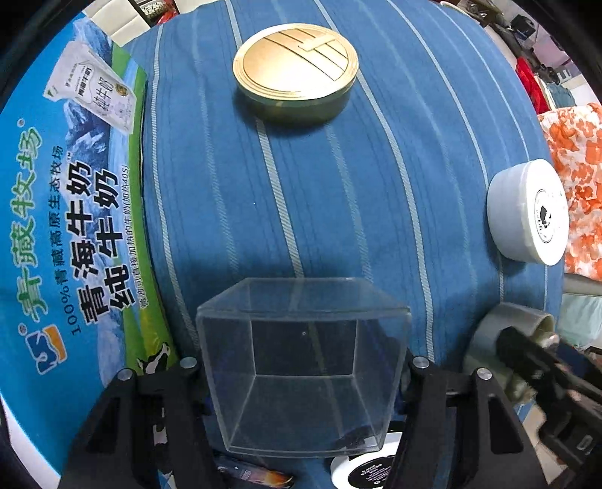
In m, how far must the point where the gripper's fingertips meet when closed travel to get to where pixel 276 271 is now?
0.04

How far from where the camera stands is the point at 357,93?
144mm

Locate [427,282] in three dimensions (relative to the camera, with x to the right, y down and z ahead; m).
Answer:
(0.093, 0.020, 0.150)

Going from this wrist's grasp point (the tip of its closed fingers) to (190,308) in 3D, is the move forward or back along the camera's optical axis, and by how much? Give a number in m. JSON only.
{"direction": "forward", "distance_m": 0.028}

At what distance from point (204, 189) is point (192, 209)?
1.7 centimetres

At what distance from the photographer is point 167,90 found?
0.14m

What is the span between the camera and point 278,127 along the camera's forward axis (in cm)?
14.8

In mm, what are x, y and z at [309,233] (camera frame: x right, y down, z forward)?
(7, -14, 152)

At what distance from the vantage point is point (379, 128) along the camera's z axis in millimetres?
144

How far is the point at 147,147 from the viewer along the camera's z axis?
14.9 centimetres

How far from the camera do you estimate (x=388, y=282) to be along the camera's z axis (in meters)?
0.15

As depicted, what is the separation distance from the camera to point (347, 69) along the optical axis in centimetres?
10.5

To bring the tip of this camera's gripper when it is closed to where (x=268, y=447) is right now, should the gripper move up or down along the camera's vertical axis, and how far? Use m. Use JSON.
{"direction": "down", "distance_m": 0.043}

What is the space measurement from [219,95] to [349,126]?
0.11 meters

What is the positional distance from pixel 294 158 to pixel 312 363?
134 millimetres

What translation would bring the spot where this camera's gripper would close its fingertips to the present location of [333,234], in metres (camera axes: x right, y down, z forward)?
(0.023, -0.048, 0.020)

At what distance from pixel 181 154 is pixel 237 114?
0.05m

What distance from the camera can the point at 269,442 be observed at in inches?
2.83

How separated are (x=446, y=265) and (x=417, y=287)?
2.9 centimetres

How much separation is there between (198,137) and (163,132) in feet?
0.12

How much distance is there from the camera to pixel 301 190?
150 millimetres

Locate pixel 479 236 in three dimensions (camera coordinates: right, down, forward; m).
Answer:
(0.145, -0.015, 0.146)
